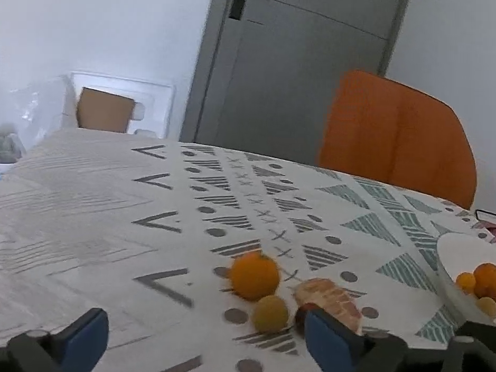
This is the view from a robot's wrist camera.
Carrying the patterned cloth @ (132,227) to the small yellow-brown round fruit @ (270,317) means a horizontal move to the right in the frame.
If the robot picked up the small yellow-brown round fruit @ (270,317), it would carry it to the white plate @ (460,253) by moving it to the right in the frame.
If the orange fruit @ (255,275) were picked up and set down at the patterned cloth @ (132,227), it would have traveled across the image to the left.
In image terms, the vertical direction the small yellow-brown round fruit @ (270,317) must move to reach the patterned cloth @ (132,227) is up.
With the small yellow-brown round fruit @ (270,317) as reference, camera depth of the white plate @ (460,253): farther.
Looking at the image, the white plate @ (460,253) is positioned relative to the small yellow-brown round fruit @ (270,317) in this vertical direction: up.
